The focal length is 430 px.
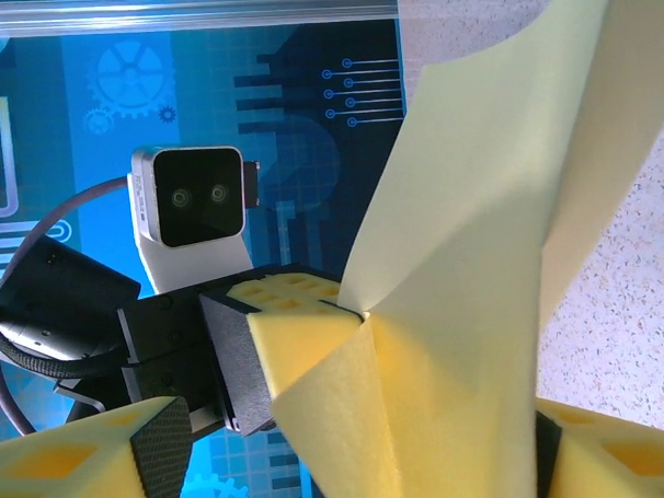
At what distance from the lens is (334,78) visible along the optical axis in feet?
2.62

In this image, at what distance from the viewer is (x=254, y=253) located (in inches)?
30.89

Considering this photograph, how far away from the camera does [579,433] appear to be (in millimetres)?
68

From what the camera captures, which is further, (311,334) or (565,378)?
(565,378)

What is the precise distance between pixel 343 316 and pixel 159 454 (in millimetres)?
74

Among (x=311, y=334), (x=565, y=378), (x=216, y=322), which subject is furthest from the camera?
(x=565, y=378)

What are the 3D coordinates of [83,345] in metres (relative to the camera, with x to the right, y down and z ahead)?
(-0.132, 0.051, 0.227)

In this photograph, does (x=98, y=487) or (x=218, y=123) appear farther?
(x=218, y=123)

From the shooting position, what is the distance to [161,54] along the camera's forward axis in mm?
789

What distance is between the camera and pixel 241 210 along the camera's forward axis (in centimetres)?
20.2

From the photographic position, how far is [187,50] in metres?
0.79

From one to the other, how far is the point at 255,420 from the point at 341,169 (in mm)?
675

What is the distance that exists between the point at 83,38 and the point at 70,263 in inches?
29.28

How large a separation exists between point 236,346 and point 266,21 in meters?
0.77

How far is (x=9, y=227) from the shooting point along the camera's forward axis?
767 mm

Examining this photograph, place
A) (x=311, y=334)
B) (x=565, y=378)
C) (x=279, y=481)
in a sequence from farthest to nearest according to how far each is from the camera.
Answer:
(x=279, y=481) → (x=565, y=378) → (x=311, y=334)

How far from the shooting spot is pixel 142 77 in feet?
2.58

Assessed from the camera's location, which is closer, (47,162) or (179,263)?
(179,263)

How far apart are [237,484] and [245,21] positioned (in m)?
0.83

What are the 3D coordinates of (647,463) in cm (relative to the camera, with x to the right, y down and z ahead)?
(4.7, 3.2, 6.2)

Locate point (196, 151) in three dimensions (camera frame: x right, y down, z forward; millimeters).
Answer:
(-57, -41, 182)

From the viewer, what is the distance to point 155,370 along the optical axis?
0.569 feet

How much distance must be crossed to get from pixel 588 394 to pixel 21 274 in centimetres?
36.5
